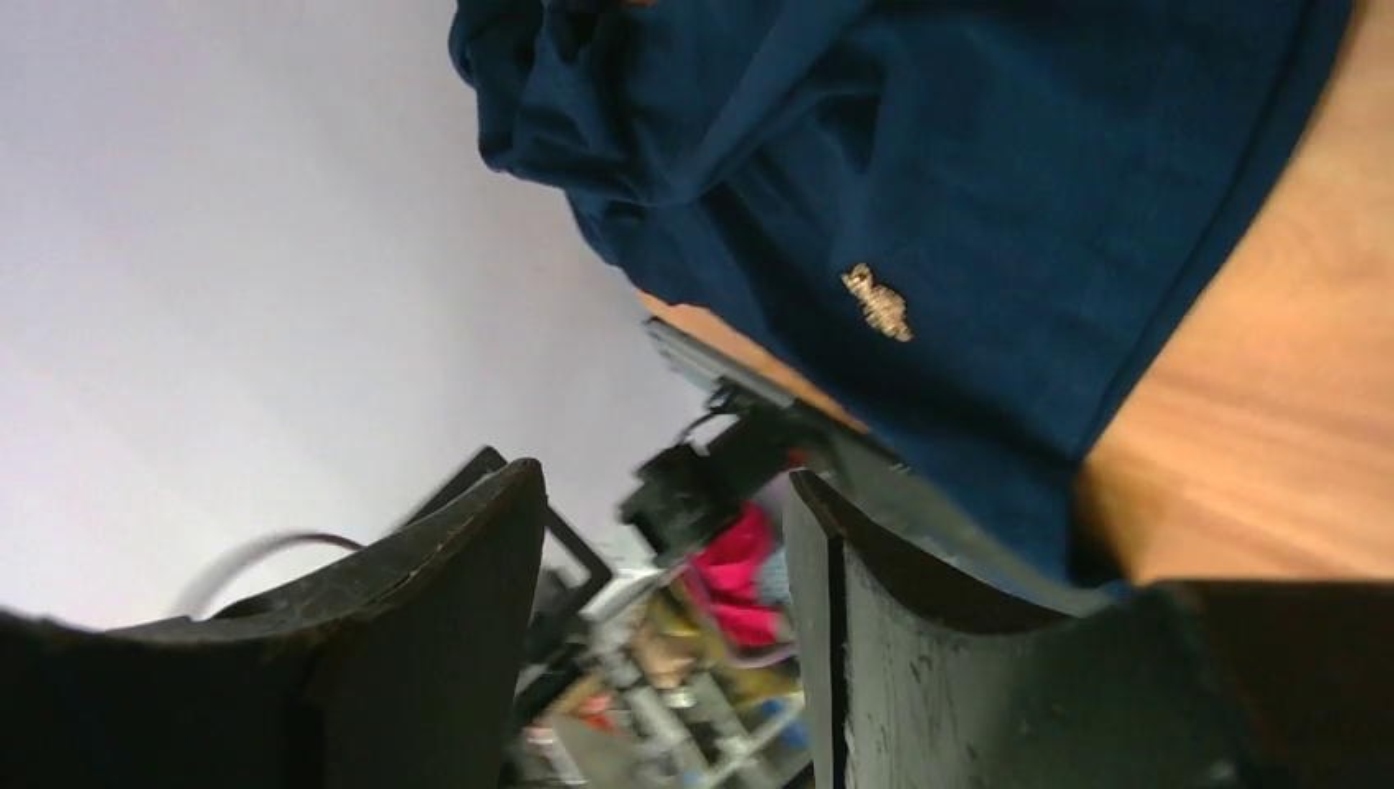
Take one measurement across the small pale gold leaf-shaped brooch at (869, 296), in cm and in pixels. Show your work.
Physical size ≈ 4.4 cm
Endpoints: (844, 273), (913, 336)
Apparent size = √((913 - 844)² + (336 - 273)²) = 93 px
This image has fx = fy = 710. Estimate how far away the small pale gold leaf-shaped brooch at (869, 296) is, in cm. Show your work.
Distance = focal length × physical size / apparent size = 710 × 4.4 / 93 = 33.6 cm
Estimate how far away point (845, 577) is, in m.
0.086
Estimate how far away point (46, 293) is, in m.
0.650
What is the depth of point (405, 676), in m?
0.077
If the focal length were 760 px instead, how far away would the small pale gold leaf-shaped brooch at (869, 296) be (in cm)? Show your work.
Distance = focal length × physical size / apparent size = 760 × 4.4 / 93 = 36.0 cm
